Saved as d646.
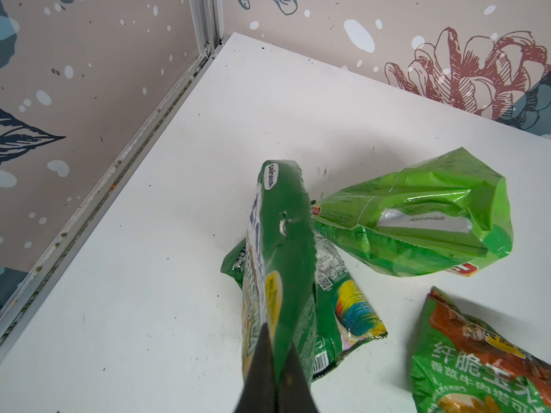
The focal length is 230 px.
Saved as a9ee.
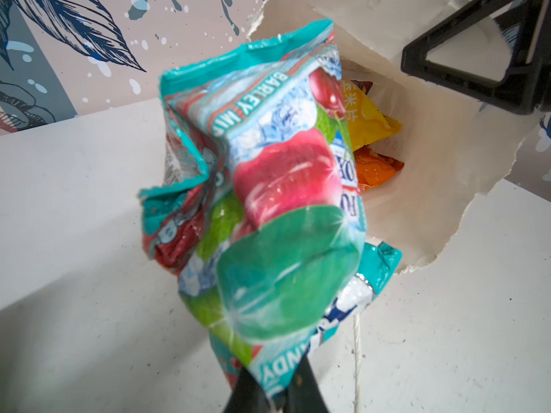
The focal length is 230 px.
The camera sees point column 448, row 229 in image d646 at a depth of 6.8in.
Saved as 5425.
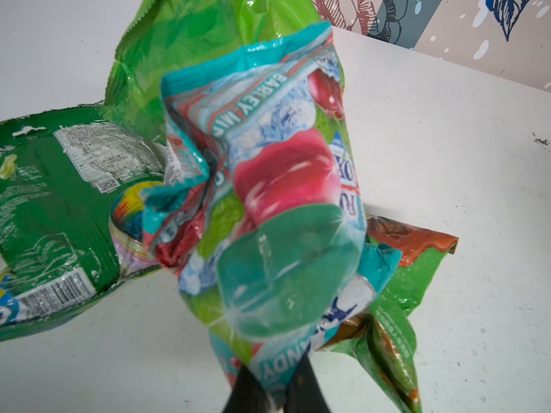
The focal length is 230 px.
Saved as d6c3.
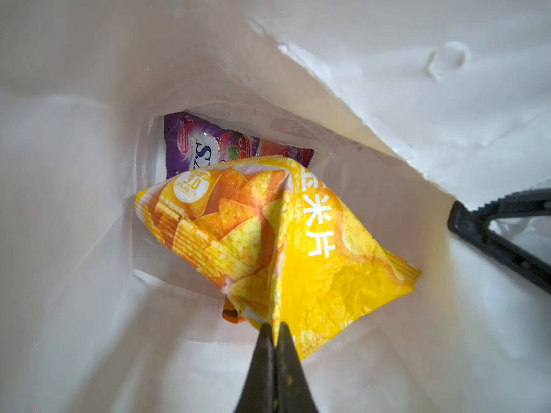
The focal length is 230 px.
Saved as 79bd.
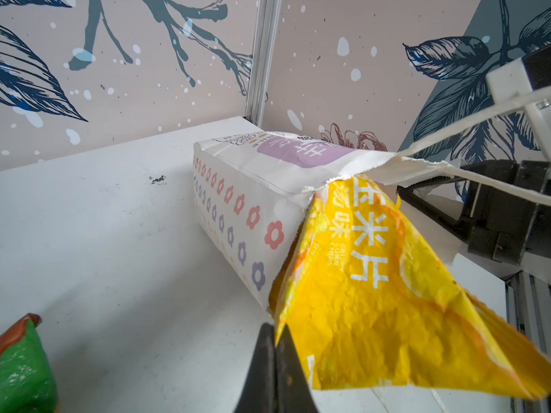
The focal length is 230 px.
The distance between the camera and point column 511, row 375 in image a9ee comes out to 8.5in.
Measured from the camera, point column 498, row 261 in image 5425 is 9.6in away.
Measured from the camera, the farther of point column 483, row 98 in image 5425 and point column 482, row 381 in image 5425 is point column 483, row 98 in image 5425.
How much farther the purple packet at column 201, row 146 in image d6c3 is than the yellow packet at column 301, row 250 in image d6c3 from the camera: 4.7in.
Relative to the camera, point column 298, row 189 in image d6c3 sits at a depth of 4.8in.
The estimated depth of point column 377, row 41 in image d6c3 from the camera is 2.4in.
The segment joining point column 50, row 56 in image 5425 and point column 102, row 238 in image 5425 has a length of 9.4in.
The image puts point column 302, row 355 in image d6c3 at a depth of 4.0in.
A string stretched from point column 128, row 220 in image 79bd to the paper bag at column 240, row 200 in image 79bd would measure 10.2in.
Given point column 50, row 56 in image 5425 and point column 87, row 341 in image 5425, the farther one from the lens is point column 50, row 56 in image 5425.
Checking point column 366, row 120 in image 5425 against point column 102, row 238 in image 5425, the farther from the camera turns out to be point column 366, row 120 in image 5425.
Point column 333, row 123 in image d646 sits 14.4in from the camera.
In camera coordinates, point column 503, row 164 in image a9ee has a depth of 6.2in.
